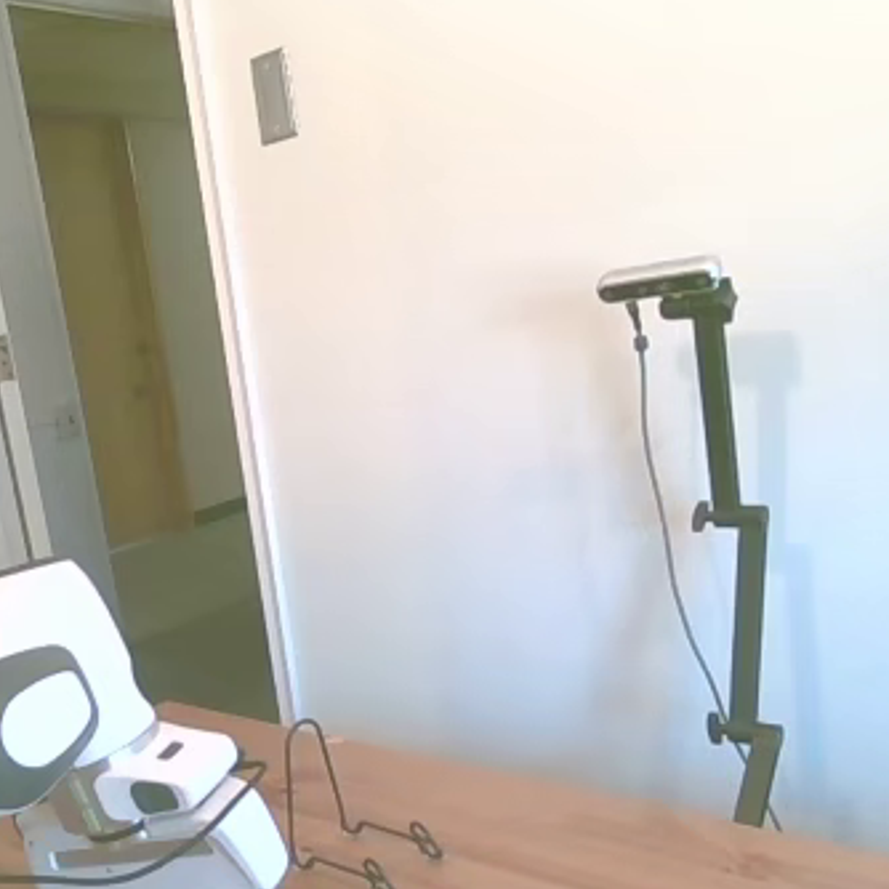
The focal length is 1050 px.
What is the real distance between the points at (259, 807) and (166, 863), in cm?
7.6
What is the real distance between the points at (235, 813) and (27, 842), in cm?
18.0
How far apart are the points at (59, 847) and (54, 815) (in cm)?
2.3
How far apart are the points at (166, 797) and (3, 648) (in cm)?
13.8
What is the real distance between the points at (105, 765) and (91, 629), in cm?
8.7
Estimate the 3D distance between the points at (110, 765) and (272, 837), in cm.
11.6
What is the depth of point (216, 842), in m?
0.679
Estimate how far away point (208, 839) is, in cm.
68.5
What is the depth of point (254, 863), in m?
0.671
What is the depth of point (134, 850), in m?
0.717
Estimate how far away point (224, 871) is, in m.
0.686
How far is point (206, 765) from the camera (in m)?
0.673
